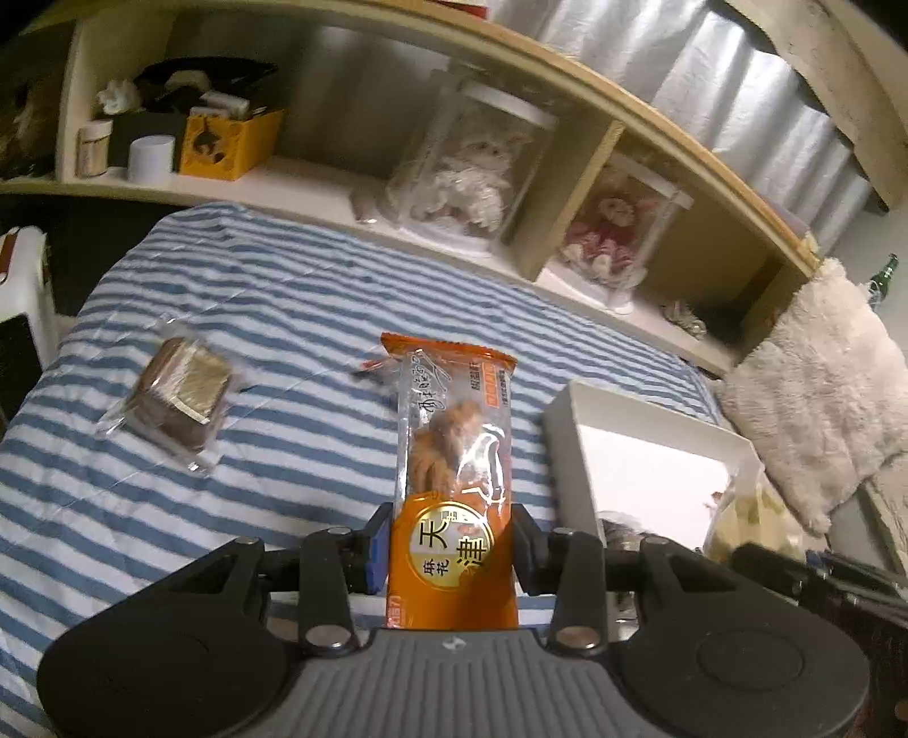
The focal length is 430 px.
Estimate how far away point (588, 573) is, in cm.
8.0
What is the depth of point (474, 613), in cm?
12.1
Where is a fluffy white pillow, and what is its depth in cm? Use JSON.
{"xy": [805, 411], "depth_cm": 50.3}
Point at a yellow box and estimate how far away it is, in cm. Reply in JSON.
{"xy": [219, 147], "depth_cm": 41.1}
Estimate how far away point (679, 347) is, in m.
0.64
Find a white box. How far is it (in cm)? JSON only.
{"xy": [641, 465], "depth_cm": 41.3}
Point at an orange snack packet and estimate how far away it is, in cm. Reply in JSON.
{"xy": [449, 577], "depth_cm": 12.5}
